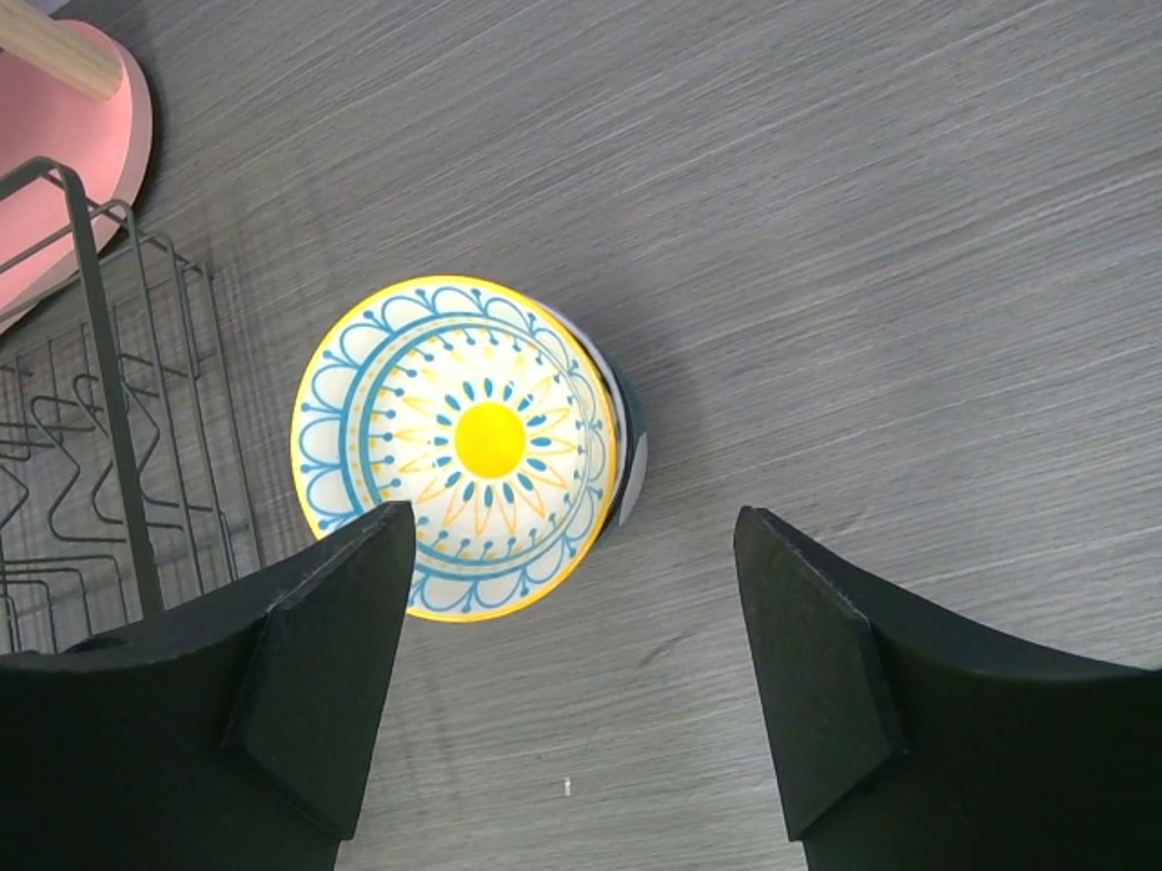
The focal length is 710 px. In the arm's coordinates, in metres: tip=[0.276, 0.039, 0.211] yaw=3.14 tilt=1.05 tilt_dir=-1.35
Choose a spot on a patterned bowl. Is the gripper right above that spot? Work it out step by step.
Patterned bowl: pixel (454, 400)
Where the gripper would land: (727, 527)
Error right in the image ≈ -0.095 m
Error up in the image ≈ 0.051 m
Image right, in the arm's axes = (cos(yaw), sin(yaw)) = (cos(3.14), sin(3.14)) = (-1.000, 0.002)
Image up, in the arm's axes = (-sin(yaw), cos(yaw)) = (-0.002, -1.000)
Move = error right · image right + error up · image up = -0.095 · (-1.000, 0.002) + 0.051 · (-0.002, -1.000) = (0.095, -0.051) m
Goal = tip + move = (0.276, 0.039) + (0.095, -0.051) = (0.371, -0.012) m
Length of the move = √(0.095² + (-0.051)²) = 0.108 m
Lined up (within 0.02 m)? 0.108 ≥ 0.02, so no
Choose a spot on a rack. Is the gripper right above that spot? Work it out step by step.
Rack: pixel (128, 508)
Where the gripper would land: (727, 527)
Error right in the image ≈ -0.241 m
Error up in the image ≈ 0.006 m
Image right, in the arm's axes = (cos(yaw), sin(yaw)) = (cos(3.14), sin(3.14)) = (-1.000, 0.002)
Image up, in the arm's axes = (-sin(yaw), cos(yaw)) = (-0.002, -1.000)
Move = error right · image right + error up · image up = -0.241 · (-1.000, 0.002) + 0.006 · (-0.002, -1.000) = (0.241, -0.006) m
Goal = tip + move = (0.276, 0.039) + (0.241, -0.006) = (0.517, 0.033) m
Length of the move = √(0.241² + (-0.006)²) = 0.241 m
Lined up (within 0.02 m)? 0.241 ≥ 0.02, so no
